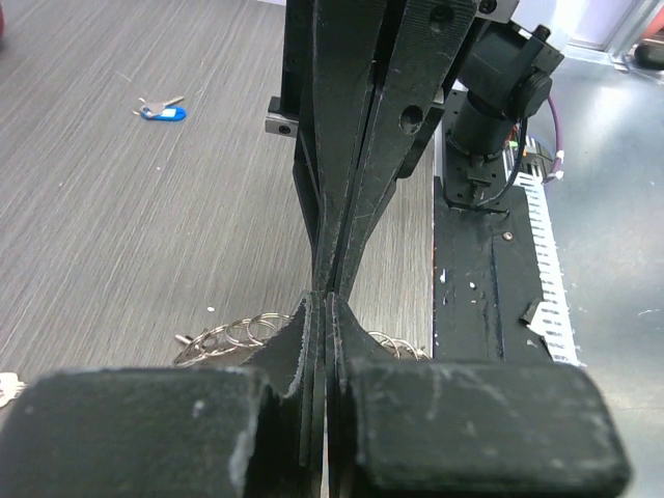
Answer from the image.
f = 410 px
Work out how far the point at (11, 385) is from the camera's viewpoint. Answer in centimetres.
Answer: That's 28.8 centimetres.
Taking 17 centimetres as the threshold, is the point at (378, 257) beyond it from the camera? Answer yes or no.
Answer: Yes
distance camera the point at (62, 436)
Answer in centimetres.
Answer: Estimated at 3.1 centimetres.
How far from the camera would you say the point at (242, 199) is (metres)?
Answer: Close to 0.405 metres.
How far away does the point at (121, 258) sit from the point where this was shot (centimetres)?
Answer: About 35.4 centimetres from the camera.
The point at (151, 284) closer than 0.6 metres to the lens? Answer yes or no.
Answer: Yes
